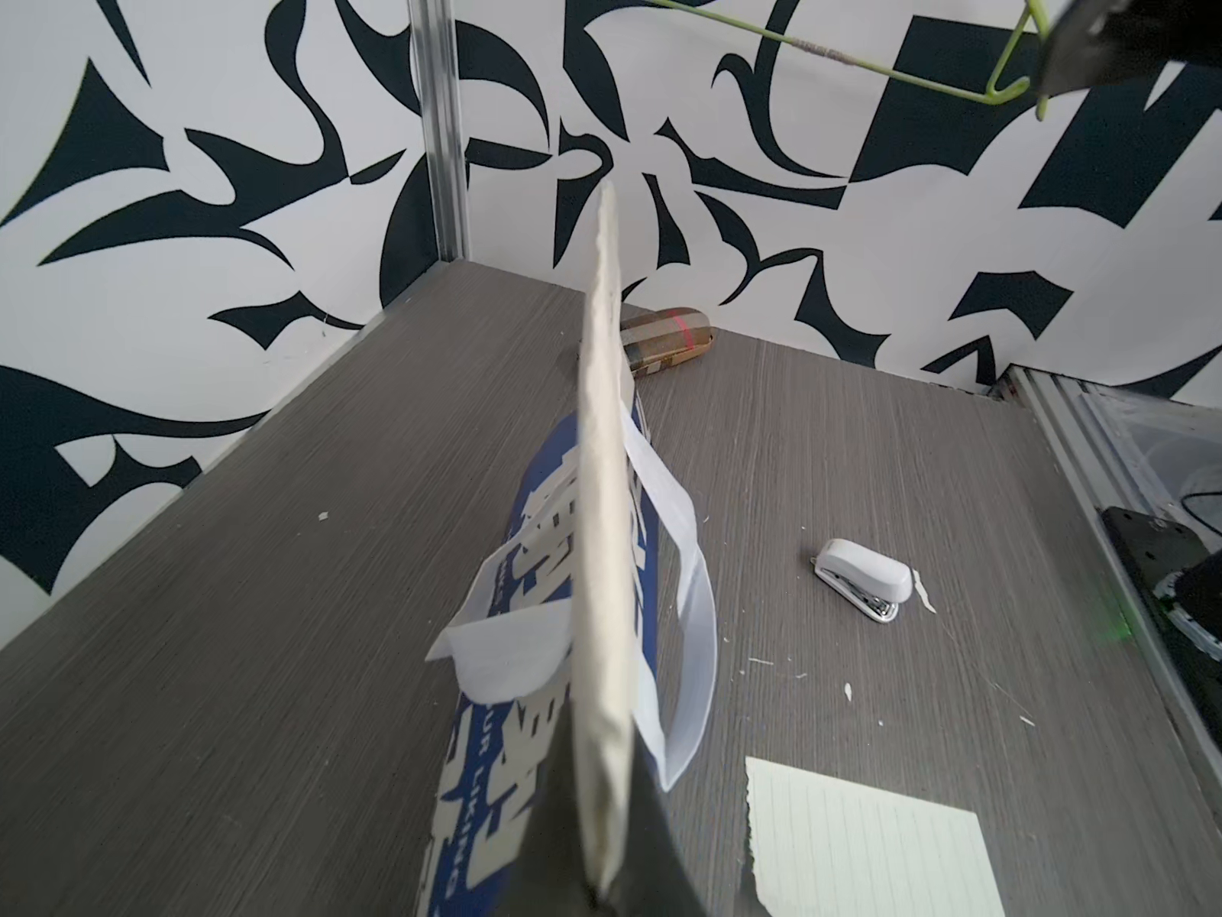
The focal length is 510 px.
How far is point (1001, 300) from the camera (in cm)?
57.8
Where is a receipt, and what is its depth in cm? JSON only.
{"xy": [861, 850], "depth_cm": 27.4}
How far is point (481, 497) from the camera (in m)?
0.415
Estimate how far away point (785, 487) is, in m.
0.456
